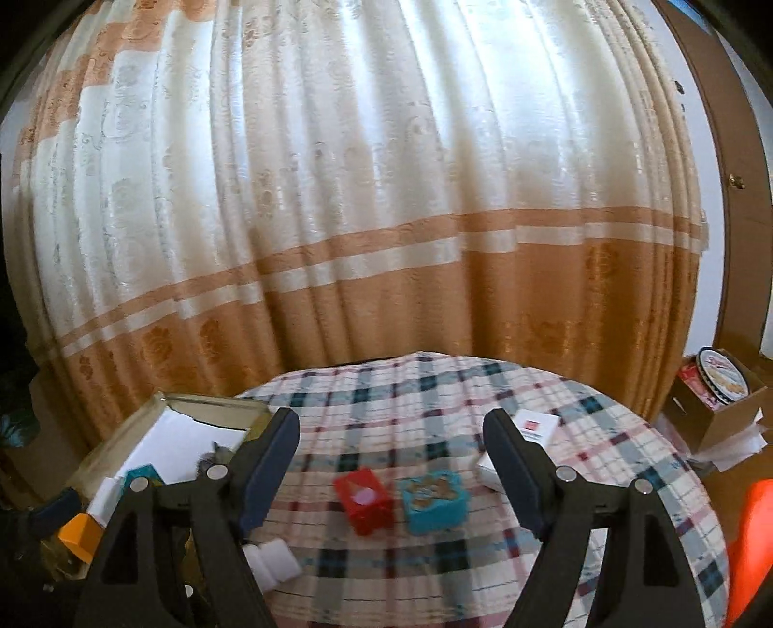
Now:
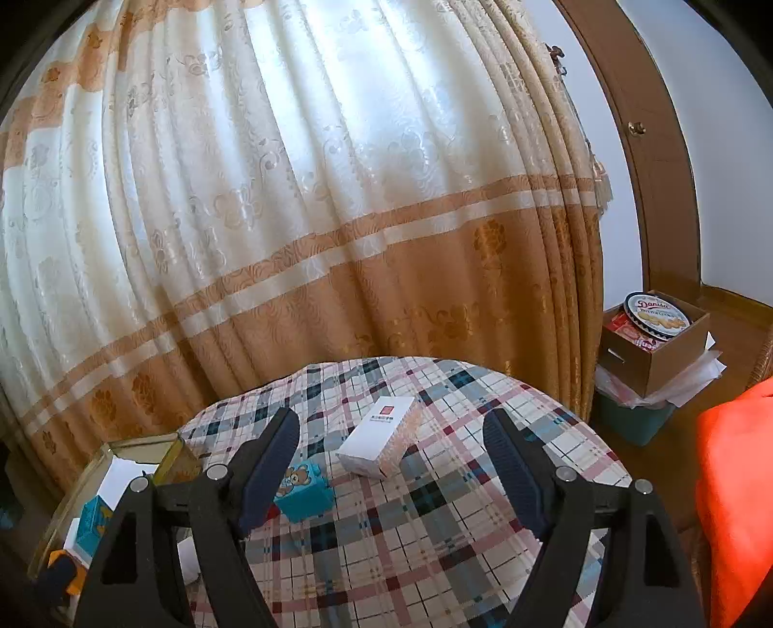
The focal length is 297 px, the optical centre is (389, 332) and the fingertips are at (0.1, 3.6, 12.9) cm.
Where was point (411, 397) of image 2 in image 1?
[550, 415]
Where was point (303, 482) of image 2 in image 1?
[447, 496]
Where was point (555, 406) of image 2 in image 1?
[672, 450]
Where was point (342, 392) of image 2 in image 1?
[463, 391]
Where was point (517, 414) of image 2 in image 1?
[644, 451]
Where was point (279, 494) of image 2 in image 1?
[416, 507]
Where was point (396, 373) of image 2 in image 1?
[523, 383]
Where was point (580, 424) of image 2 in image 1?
[691, 471]
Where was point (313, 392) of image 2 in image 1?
[427, 383]
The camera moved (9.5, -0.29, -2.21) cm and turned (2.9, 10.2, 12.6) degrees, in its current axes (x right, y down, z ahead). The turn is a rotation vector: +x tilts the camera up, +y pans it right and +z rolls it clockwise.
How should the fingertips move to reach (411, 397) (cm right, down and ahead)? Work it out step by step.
Same point in image 1: (550, 415)
Lens distortion: too large to triangulate
Estimated depth ≈ 26.0 cm
Right of the camera = (x - centre x) · depth / focal length = (411 - 389) · 26.0 / 297 = 1.9 cm
Down from the camera = (y - centre y) · depth / focal length = (397 - 332) · 26.0 / 297 = 5.7 cm
Offset = (right, down, depth) - fingertips = (1.9, 5.7, 26.0) - (0.1, 3.6, 12.9) = (1.8, 2.1, 13.1) cm
If I closed now, would that point be between the fingertips? no
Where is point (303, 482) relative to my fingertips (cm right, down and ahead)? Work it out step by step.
Same point in image 1: (447, 496)
Lens distortion: too large to triangulate
Estimated depth ≈ 19.5 cm
Right of the camera ≈ -6.4 cm
Down from the camera ≈ 11.2 cm
Offset = (right, down, depth) - fingertips = (-6.4, 11.2, 19.5) - (0.1, 3.6, 12.9) = (-6.5, 7.6, 6.6) cm
If I closed now, would that point be between the fingertips? no
